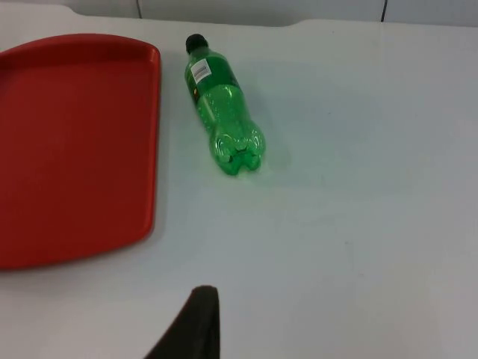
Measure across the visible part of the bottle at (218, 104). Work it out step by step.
Physical span ≈ 5.6 cm
Endpoints: (199, 114), (242, 93)
Apparent span = √((242 - 199)² + (114 - 93)²) = 48 px
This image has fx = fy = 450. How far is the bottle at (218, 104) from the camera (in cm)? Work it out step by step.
Depth = focal length × physical span / apparent span = 450 × 5.6 / 48 = 52.5 cm
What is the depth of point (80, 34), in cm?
67.2
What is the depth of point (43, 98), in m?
0.62
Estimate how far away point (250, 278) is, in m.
0.43
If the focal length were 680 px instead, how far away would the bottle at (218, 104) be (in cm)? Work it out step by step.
Depth = focal length × physical span / apparent span = 680 × 5.6 / 48 = 79.3 cm
